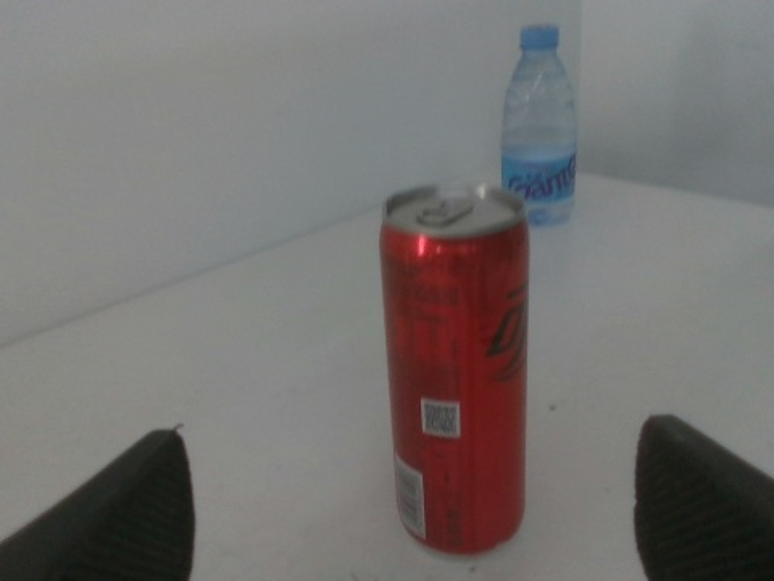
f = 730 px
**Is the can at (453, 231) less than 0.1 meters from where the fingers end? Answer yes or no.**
No

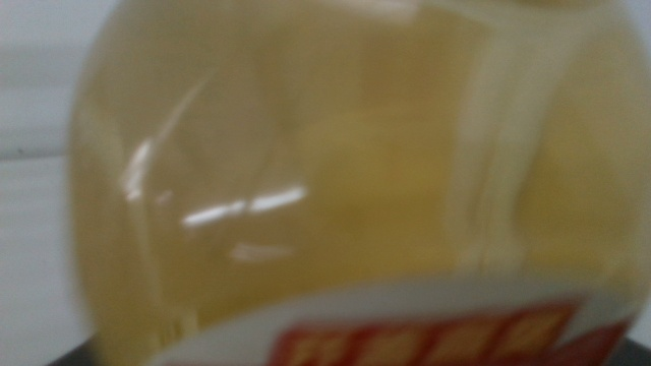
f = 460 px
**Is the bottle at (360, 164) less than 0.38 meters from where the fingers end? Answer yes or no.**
Yes

